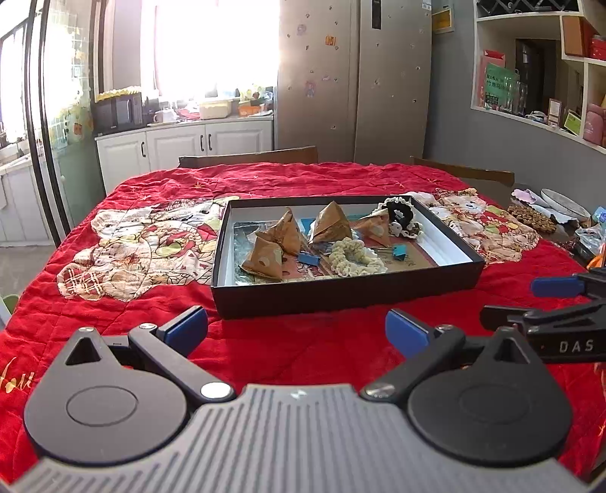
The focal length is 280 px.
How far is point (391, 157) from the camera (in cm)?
159.6
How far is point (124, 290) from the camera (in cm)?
30.0
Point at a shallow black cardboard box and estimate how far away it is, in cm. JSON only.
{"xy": [236, 302], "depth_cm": 26.4}
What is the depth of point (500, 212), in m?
0.52
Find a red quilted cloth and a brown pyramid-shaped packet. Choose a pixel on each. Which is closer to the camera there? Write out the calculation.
Red quilted cloth: pixel (337, 346), depth ≈ 24.8 cm
Brown pyramid-shaped packet: pixel (331, 226), depth ≈ 35.7 cm
Depths: 24.8 < 35.7
Closer: red quilted cloth
